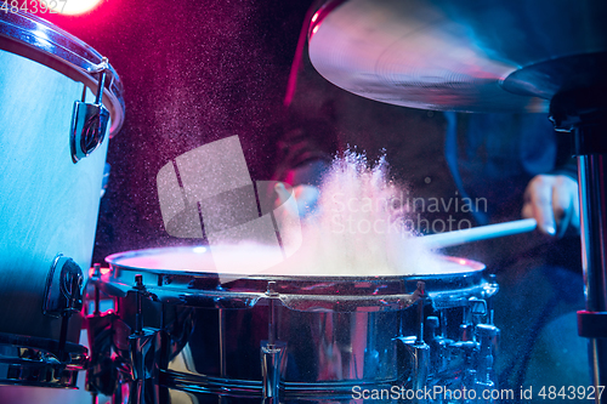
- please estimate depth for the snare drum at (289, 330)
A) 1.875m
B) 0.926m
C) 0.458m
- C) 0.458m
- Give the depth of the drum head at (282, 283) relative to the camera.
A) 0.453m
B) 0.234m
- A) 0.453m
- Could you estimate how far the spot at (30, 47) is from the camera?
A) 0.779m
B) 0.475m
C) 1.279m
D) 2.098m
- B) 0.475m
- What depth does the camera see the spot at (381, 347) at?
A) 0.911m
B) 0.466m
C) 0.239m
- B) 0.466m
